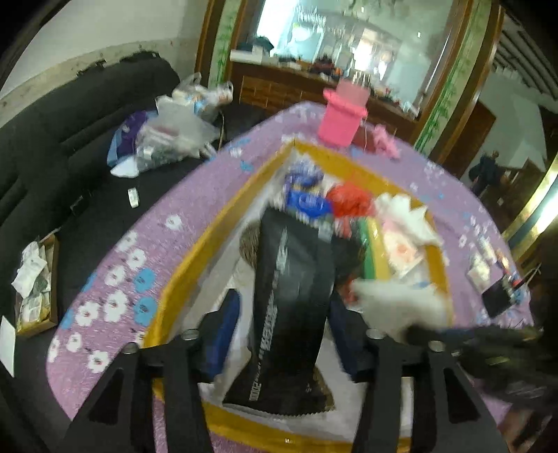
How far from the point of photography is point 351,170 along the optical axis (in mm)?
292

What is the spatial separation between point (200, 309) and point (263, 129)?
349mm

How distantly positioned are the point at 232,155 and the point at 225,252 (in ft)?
0.57

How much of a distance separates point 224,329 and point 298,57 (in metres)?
1.51

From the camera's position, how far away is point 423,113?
89.8cm

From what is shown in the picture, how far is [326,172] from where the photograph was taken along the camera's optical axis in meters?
0.30

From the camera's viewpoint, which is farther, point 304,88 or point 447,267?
point 304,88

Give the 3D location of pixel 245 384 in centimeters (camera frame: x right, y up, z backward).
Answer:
(-1.9, -7.7, -9.4)

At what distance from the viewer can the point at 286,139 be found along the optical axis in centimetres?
36.5

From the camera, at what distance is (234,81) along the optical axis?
1054mm

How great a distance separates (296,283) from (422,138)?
153.9cm

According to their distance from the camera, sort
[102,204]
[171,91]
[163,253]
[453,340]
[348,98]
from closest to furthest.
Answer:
1. [453,340]
2. [163,253]
3. [348,98]
4. [102,204]
5. [171,91]

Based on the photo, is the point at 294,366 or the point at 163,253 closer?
the point at 294,366

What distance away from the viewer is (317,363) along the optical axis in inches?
5.46

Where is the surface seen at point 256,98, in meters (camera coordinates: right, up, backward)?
(-0.153, 0.845, -1.102)

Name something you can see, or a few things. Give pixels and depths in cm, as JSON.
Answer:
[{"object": "black packet", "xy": [293, 289], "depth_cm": 10.7}]

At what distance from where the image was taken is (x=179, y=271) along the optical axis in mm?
119

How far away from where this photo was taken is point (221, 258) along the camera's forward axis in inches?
6.71
